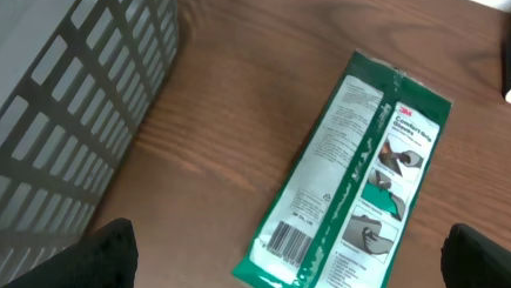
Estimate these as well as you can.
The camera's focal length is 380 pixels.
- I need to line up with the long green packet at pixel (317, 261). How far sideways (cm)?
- 2.4 cm right
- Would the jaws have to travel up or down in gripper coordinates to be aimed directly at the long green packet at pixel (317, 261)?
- down
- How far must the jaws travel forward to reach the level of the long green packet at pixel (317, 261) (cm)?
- 19.0 cm
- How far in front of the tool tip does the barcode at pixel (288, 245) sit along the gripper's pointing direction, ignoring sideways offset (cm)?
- 19.9 cm
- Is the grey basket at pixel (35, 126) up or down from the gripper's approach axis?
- down
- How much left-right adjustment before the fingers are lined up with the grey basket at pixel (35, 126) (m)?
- 0.135 m left
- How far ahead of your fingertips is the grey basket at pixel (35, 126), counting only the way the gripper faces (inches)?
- 4.1 in
